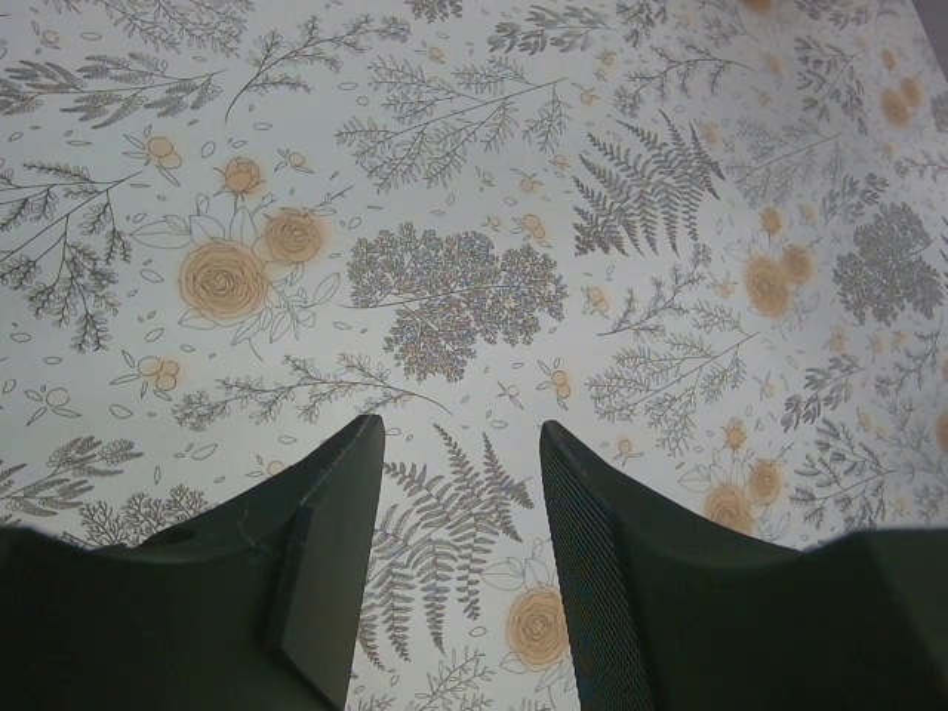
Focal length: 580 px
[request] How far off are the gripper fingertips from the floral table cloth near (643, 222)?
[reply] 28.8 cm.
